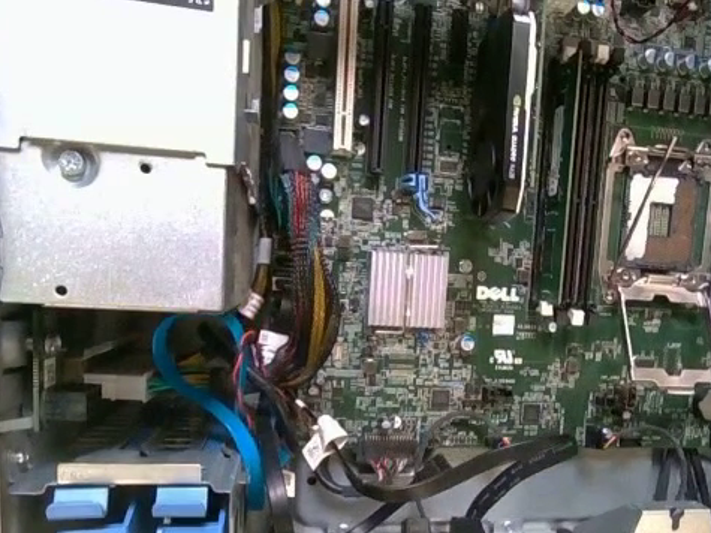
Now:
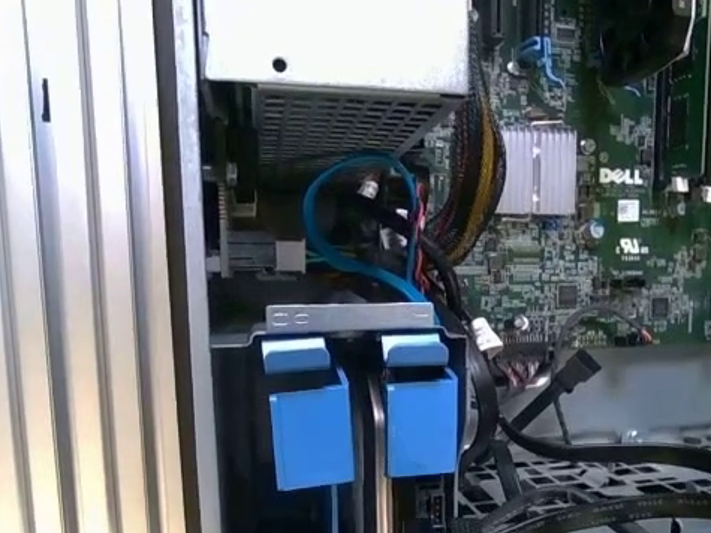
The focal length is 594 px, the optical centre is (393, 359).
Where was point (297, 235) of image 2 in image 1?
[145, 367]
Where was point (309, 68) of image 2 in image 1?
[88, 290]
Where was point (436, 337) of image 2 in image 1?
[204, 490]
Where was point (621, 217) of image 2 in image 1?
[496, 330]
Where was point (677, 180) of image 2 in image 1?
[543, 304]
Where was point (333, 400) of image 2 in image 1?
out of view
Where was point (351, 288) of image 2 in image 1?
[191, 412]
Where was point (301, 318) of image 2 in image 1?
[85, 474]
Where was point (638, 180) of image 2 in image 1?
[514, 297]
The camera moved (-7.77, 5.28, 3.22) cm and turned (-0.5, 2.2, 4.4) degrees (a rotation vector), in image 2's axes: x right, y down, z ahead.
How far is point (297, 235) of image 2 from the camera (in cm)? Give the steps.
Match in image 1: (145, 367)
Lens distortion: small
Corrected for the turn = (145, 367) rotated by (0.5, -2.2, -4.4) degrees = (119, 382)
Disparity in x = 119 - 297 = -178 px
Pixels from centre = 119 - 393 = -274 px
Depth = (focal length · move right - pixels from centre · move ahead) / disparity = (594 · (-7.77) - (-274) · 3.22) / (-178) = (-4615.38 - (-882.28)) / (-178) = -3733.1 / (-178) = 21.0 cm
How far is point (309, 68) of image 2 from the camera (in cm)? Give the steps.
Match in image 1: (88, 290)
Lens distortion: small
Corrected for the turn = (88, 290) rotated by (0.5, -2.2, -4.4) degrees = (54, 308)
Disparity in x = 54 - 309 = -255 px
Pixels from centre = 54 - 393 = -339 px
Depth = (focal length · move right - pixels from centre · move ahead) / disparity = (594 · (-7.77) - (-339) · 3.22) / (-255) = (-4615.38 - (-1091.58)) / (-255) = -3523.8 / (-255) = 13.8 cm
